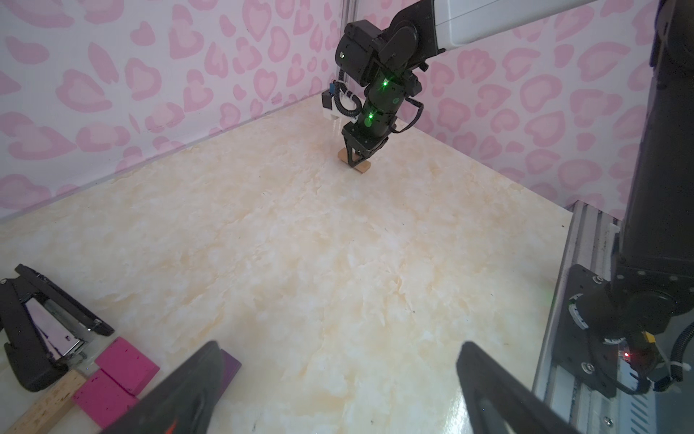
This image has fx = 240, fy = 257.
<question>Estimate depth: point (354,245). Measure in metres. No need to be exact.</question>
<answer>That's 0.42 m.</answer>
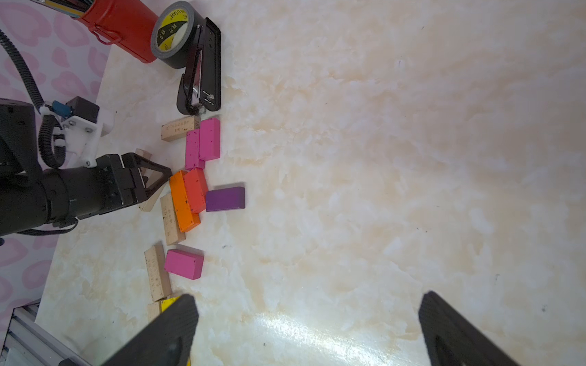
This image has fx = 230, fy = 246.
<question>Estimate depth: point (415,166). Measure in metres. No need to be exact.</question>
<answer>That's 0.25 m.</answer>
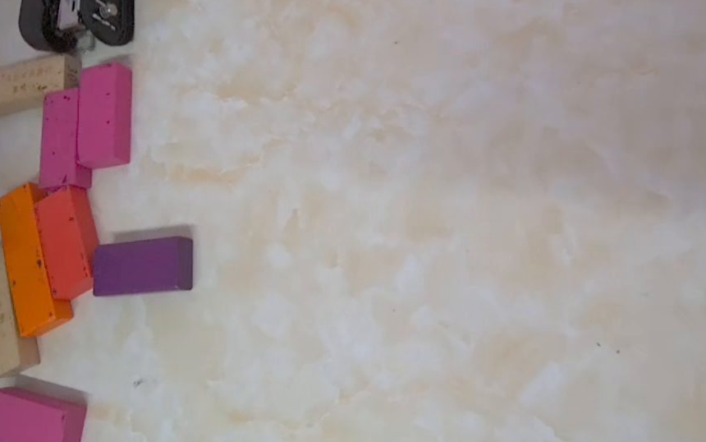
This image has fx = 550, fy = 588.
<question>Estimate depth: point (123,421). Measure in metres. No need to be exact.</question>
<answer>That's 0.33 m.</answer>
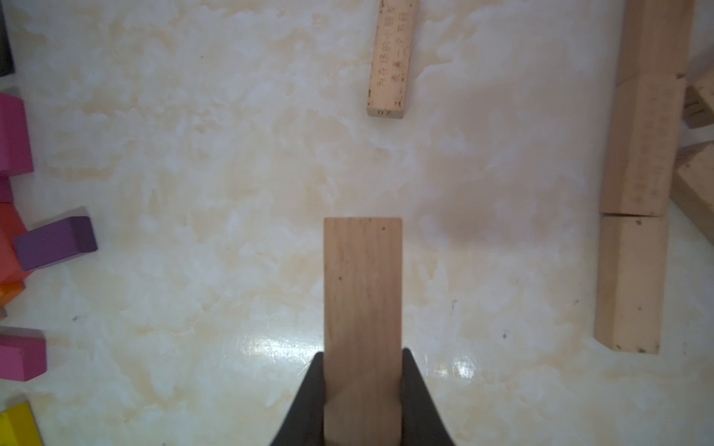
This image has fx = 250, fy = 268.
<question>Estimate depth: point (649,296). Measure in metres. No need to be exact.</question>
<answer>That's 0.15 m.</answer>
